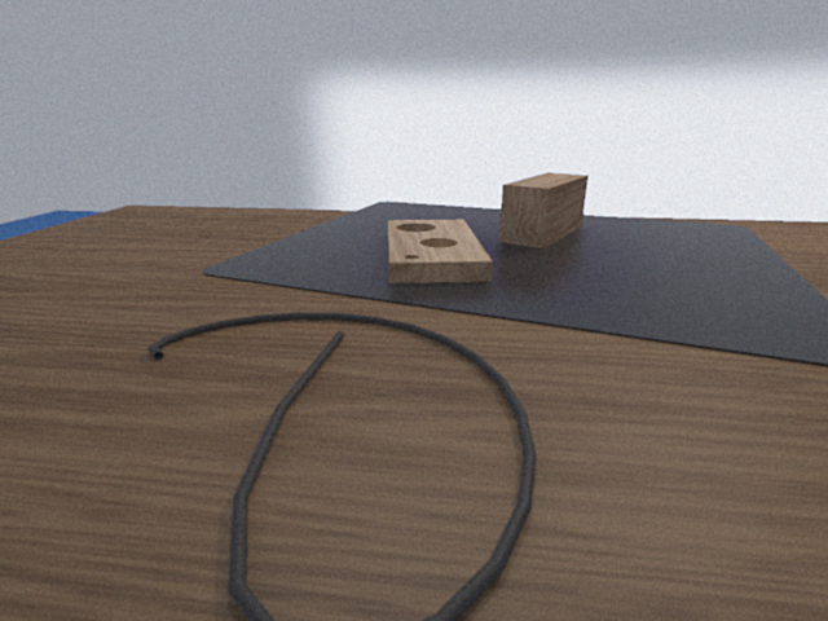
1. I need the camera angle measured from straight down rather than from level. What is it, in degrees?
67 degrees
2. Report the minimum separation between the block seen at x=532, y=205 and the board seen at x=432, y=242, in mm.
25 mm
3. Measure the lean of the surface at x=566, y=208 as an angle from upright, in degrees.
0 degrees
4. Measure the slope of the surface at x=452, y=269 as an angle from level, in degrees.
90 degrees
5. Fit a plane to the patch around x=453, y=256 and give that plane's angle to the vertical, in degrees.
88 degrees
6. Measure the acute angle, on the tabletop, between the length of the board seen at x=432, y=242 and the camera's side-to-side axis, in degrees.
87 degrees
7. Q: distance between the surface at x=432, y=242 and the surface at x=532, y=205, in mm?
83 mm
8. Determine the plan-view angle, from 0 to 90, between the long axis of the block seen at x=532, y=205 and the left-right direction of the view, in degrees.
55 degrees
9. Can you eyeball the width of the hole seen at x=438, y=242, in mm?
27 mm
